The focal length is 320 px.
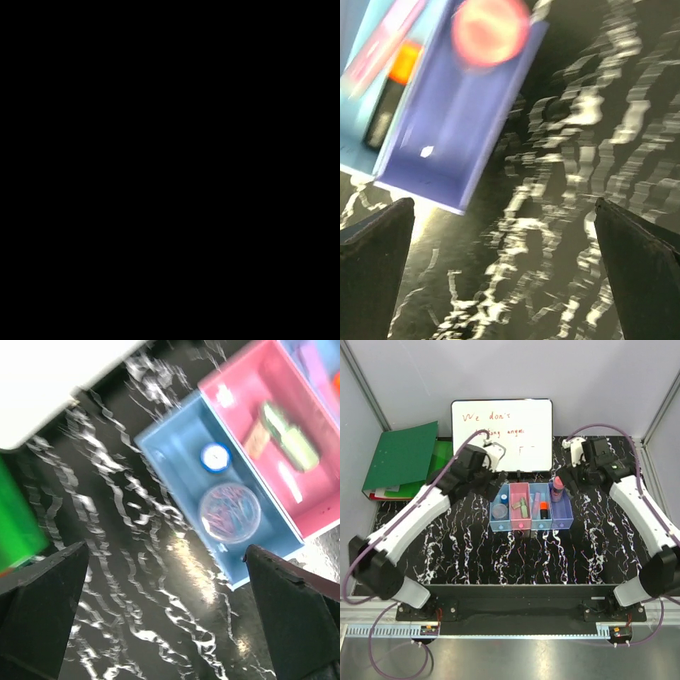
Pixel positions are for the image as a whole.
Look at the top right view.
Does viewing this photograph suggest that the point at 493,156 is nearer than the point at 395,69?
No

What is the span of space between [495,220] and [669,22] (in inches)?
11.26

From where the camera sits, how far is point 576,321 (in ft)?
1.323

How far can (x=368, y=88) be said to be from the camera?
303 mm

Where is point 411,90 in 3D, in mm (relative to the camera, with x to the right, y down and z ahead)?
(-85, -69, 273)

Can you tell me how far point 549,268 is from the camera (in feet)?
1.250

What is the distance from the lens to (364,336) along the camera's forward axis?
0.324 feet

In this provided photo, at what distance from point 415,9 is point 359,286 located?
0.864 feet

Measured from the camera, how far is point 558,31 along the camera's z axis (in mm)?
323

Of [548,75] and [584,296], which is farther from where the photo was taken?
[584,296]

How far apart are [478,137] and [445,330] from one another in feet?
0.772

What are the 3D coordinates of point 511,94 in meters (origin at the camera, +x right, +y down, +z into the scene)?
(0.001, -0.078, 0.328)

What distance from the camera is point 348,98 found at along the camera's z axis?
30.3cm

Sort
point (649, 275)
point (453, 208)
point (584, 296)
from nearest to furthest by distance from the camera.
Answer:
point (649, 275) < point (453, 208) < point (584, 296)

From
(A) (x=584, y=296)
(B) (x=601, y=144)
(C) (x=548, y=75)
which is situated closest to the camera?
(C) (x=548, y=75)

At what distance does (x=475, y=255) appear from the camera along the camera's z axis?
0.364m

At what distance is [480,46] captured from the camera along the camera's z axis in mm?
203

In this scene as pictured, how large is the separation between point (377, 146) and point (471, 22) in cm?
17.8

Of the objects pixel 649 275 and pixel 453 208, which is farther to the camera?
pixel 453 208

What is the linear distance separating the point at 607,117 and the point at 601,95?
2.5cm

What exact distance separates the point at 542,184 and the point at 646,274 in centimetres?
26.1

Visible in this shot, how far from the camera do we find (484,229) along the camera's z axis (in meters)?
0.359

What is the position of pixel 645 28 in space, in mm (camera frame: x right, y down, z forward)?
(144, -150, 335)
